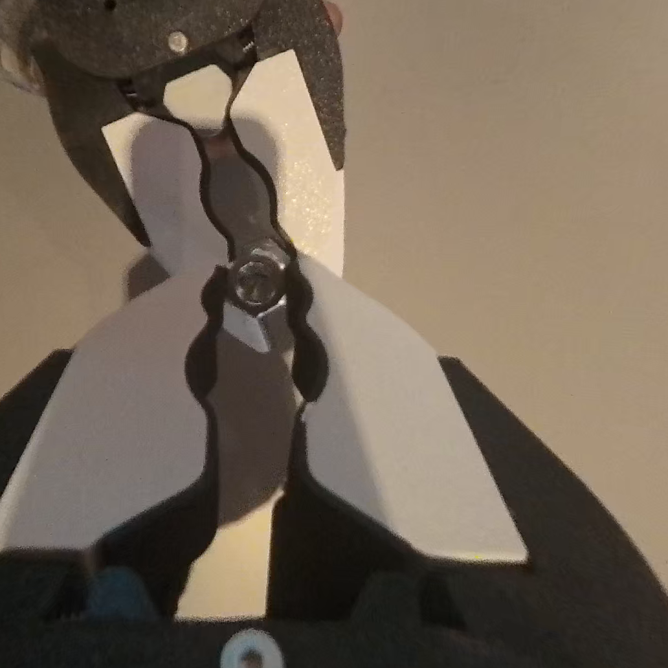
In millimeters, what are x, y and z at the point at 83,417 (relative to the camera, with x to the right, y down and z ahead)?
(-39, 13, 76)

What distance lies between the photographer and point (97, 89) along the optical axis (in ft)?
0.496

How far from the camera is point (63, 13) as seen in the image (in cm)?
14.1

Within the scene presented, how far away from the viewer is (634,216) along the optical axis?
1.057 feet

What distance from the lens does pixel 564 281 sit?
314 millimetres

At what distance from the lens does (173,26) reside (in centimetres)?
14.7

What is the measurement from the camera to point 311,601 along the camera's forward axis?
28.5cm

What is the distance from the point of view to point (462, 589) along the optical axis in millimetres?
64

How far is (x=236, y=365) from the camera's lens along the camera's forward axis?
0.282 m

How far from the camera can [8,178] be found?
0.262 metres
